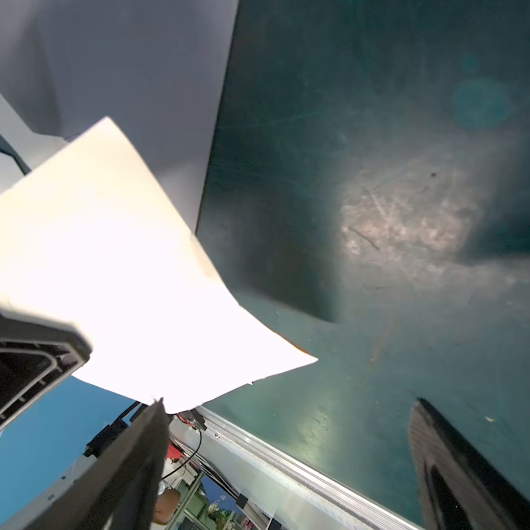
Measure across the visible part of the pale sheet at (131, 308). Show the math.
Physical span: about 12.8 cm
Opposite edges: (22, 179), (209, 400)
Span in pixels = sqrt((209 - 22)^2 + (400 - 179)^2) = 289 px
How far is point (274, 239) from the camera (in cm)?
14.9
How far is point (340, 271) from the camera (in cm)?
13.8
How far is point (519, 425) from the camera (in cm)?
13.4
